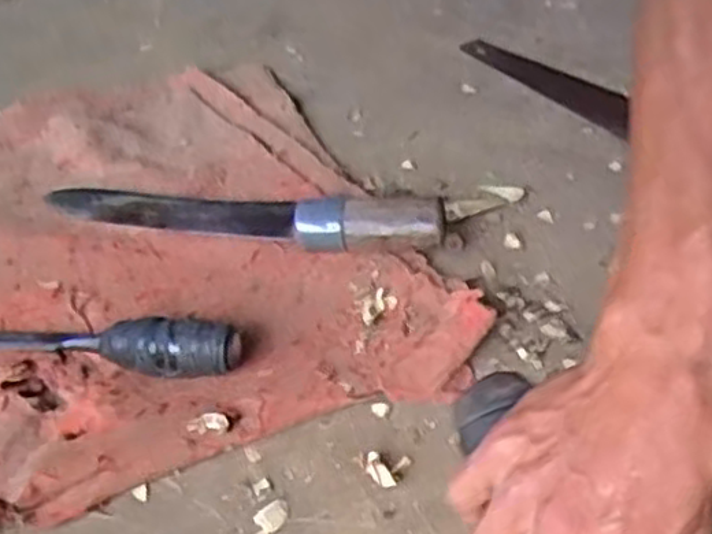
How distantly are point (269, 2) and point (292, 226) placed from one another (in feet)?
1.360

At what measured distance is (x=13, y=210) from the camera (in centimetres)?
71.2

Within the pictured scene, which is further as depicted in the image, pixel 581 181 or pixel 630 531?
pixel 581 181

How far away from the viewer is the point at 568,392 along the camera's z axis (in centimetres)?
34.9

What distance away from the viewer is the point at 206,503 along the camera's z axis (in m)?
0.525

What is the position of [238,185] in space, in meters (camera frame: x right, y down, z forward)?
(-0.094, -0.066, 0.727)

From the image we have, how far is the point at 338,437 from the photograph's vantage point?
0.557 meters

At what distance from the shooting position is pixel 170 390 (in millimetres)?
566

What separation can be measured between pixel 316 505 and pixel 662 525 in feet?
0.805

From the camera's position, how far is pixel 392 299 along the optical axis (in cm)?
63.2

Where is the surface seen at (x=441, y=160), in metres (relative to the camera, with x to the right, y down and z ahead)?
(0.072, -0.090, 0.768)

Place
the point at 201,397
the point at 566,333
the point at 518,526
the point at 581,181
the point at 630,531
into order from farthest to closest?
the point at 581,181 → the point at 566,333 → the point at 201,397 → the point at 518,526 → the point at 630,531

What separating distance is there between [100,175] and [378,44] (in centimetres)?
31.7

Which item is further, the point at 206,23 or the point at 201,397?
the point at 206,23

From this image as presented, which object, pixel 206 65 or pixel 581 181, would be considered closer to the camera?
pixel 581 181

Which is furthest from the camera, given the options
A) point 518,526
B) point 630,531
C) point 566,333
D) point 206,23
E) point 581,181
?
point 206,23

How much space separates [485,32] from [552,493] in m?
0.682

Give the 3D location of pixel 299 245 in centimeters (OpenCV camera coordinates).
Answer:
(-4.2, -1.6, 66.9)

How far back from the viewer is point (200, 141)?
0.784m

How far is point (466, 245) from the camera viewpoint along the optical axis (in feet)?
2.238

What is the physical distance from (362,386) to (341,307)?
0.077m

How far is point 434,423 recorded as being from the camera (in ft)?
1.858

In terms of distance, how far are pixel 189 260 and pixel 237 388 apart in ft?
0.450
